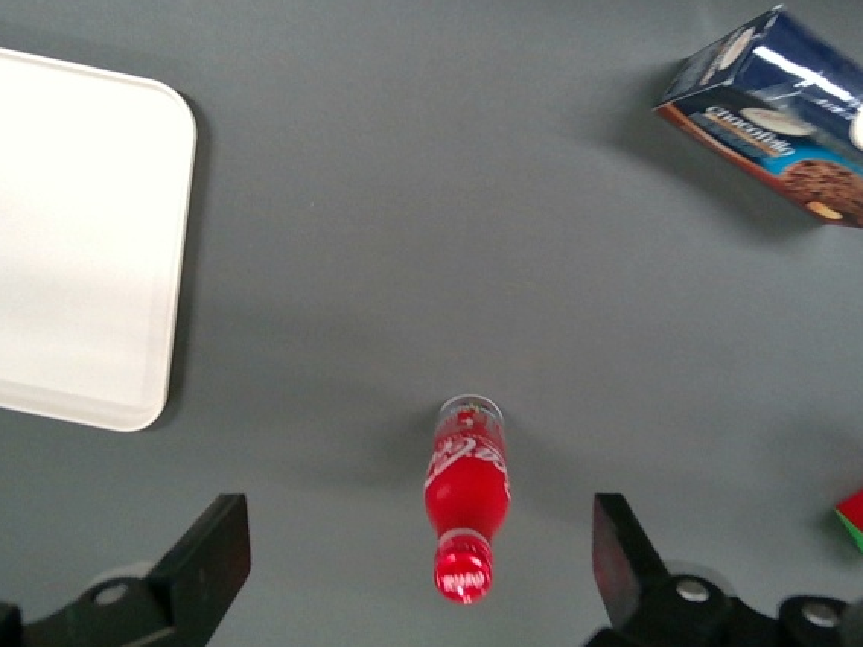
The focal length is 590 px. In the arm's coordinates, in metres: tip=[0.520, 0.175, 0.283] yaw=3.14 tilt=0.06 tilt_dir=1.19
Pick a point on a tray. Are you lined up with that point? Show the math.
Tray: at (76, 154)
Going straight down, the gripper lands at: (448, 304)
Gap right in the picture ≈ -0.271 m
Gap up in the picture ≈ 0.118 m
Picture right, in the arm's axes = (cos(yaw), sin(yaw)) = (cos(3.14), sin(3.14)) = (-1.000, 0.002)
Picture up, in the arm's axes = (-sin(yaw), cos(yaw)) = (-0.002, -1.000)
Move = gap right × picture right + gap up × picture up = -0.271 × (-1.000, 0.002) + 0.118 × (-0.002, -1.000) = (0.271, -0.119) m
Goal = tip + move = (0.520, 0.175) + (0.271, -0.119) = (0.791, 0.056) m
Length of the move = √(0.271² + (-0.119)²) = 0.296 m
Lined up (within 0.02 m)? 0.296 ≥ 0.02, so no
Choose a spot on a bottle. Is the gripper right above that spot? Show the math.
Bottle: at (466, 484)
Going straight down, the gripper lands at: (448, 304)
Gap right in the picture ≈ 0.012 m
Gap up in the picture ≈ -0.083 m
Picture right, in the arm's axes = (cos(yaw), sin(yaw)) = (cos(3.14), sin(3.14)) = (-1.000, 0.002)
Picture up, in the arm's axes = (-sin(yaw), cos(yaw)) = (-0.002, -1.000)
Move = gap right × picture right + gap up × picture up = 0.012 × (-1.000, 0.002) + (-0.083) × (-0.002, -1.000) = (-0.012, 0.083) m
Goal = tip + move = (0.520, 0.175) + (-0.012, 0.083) = (0.508, 0.258) m
Length of the move = √((-0.012)² + 0.083²) = 0.084 m
Lined up (within 0.02 m)? 0.084 ≥ 0.02, so no
